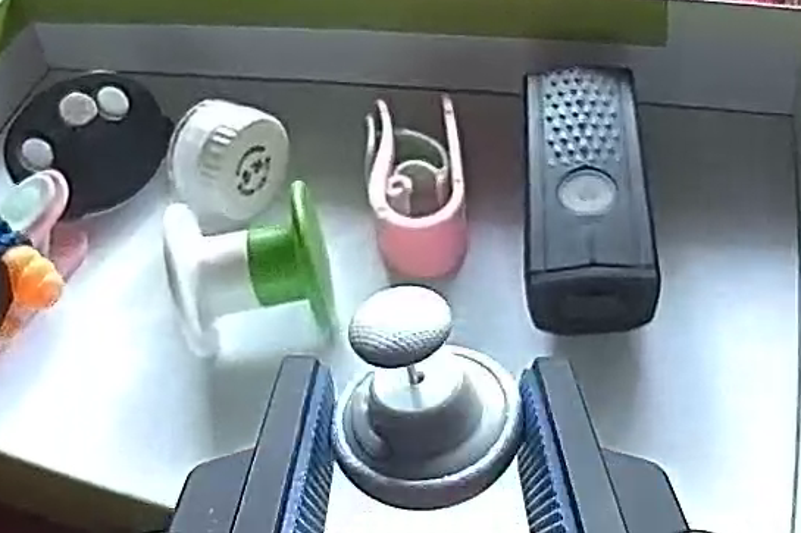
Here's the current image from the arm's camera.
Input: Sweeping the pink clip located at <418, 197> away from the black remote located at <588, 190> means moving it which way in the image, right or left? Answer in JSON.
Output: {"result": "left"}
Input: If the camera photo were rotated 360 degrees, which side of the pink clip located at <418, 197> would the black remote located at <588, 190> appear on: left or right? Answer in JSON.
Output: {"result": "right"}
